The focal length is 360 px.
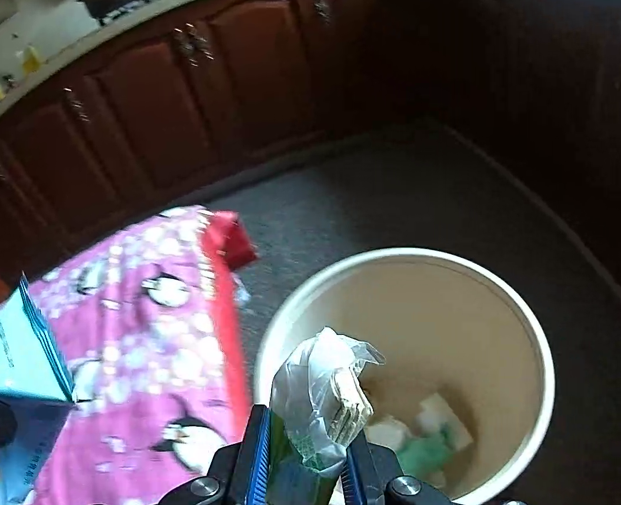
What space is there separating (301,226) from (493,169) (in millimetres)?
711

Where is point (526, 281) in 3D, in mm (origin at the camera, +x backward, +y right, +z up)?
(-834, 564, -50)

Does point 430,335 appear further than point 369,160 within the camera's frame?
No

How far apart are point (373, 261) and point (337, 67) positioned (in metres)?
1.04

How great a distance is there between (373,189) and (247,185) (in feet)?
1.57

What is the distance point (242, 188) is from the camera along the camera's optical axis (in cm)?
139.0

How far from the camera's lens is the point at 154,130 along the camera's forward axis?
112.7cm

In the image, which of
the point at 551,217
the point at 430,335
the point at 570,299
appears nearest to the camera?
the point at 430,335

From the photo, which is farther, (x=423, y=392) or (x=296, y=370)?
(x=423, y=392)

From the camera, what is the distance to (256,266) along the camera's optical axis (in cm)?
108.7

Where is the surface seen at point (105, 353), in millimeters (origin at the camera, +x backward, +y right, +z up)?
(-262, -173, -78)

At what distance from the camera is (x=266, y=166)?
135.7cm

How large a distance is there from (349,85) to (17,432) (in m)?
1.34

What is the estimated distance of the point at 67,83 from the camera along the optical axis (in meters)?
0.90

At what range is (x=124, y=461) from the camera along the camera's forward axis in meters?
0.19

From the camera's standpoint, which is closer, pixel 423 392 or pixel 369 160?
pixel 423 392

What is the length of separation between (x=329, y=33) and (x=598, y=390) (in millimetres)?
1276

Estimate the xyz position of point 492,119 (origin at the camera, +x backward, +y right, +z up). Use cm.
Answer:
(-104.0, 59.0, 46.6)

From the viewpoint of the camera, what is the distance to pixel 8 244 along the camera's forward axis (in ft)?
3.70

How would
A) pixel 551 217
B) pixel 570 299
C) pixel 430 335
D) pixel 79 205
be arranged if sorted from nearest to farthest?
pixel 430 335, pixel 570 299, pixel 551 217, pixel 79 205

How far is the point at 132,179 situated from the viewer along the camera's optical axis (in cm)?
120.6

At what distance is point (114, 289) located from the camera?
0.32 metres

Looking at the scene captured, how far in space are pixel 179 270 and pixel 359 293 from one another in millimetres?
194
